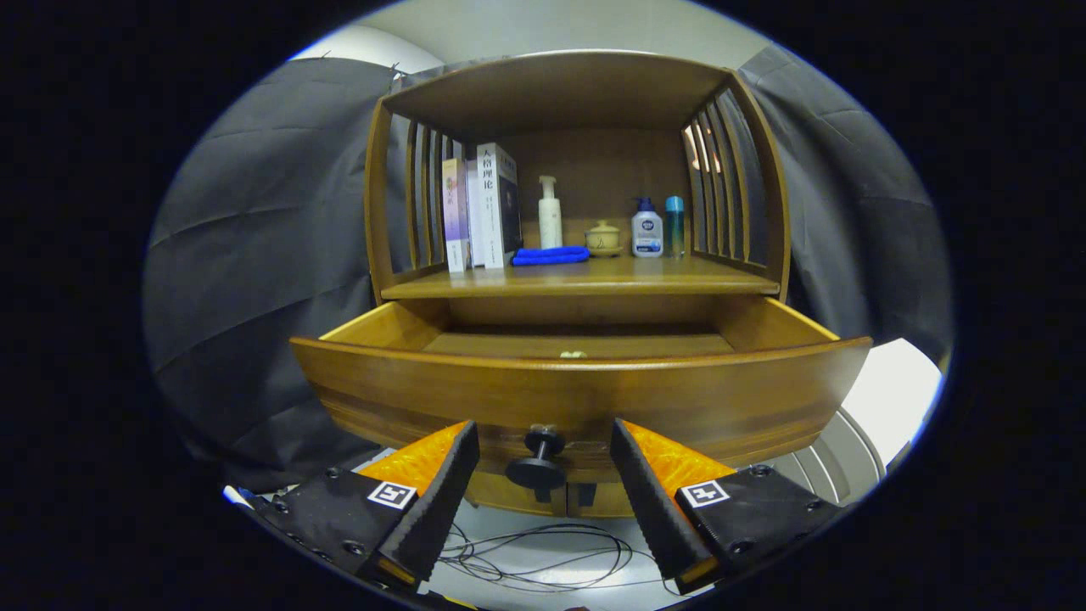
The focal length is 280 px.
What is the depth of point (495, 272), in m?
0.41
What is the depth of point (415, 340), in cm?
38.2
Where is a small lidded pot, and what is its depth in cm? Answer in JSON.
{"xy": [603, 238], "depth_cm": 50.6}
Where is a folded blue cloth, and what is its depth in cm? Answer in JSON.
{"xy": [550, 255], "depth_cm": 46.3}
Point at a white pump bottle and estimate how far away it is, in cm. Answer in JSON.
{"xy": [550, 214], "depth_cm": 49.6}
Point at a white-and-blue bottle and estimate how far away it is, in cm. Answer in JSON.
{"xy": [646, 227], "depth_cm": 48.7}
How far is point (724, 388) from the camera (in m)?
0.14
